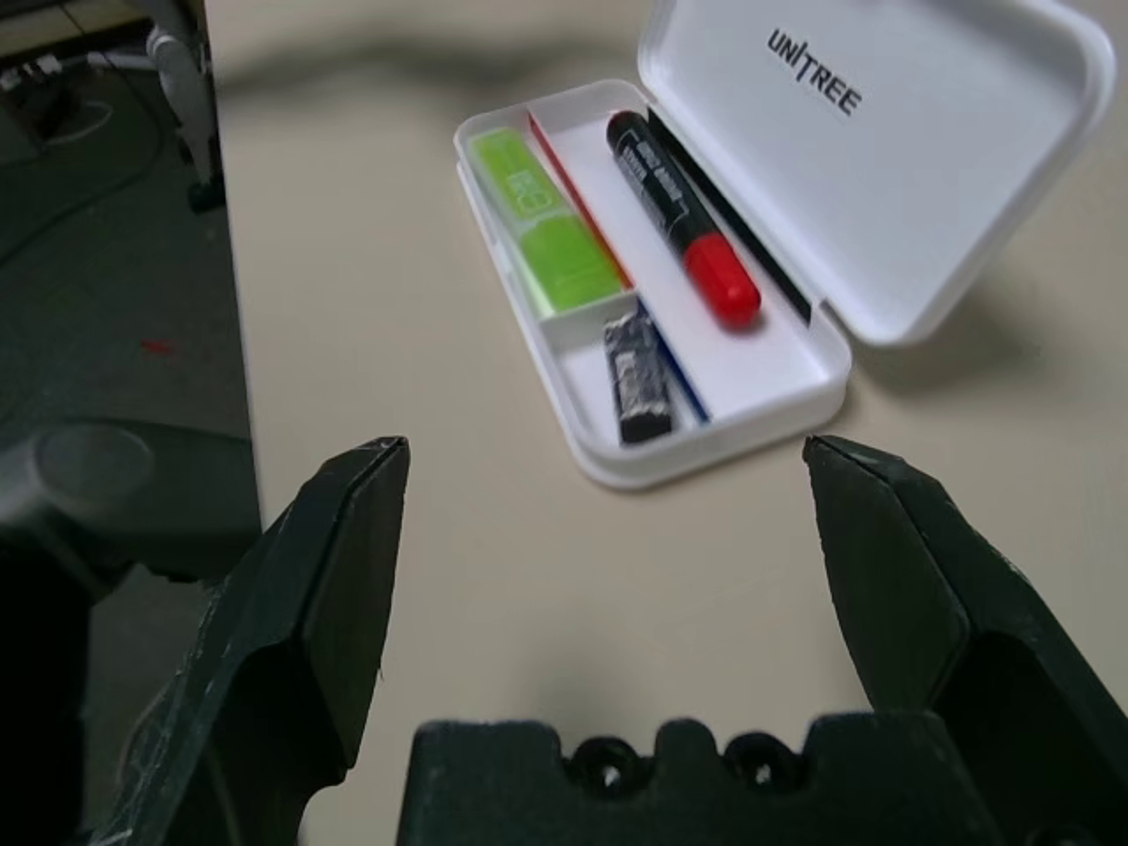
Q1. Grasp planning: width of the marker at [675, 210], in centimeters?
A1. 1.7 cm

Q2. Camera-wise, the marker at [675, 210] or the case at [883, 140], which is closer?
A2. The case

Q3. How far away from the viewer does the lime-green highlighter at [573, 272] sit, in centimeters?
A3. 24.6 cm

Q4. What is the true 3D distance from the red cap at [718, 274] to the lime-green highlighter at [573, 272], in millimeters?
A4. 50 mm

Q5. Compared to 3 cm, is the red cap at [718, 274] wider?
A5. No

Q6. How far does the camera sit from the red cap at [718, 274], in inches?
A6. 9.1 in

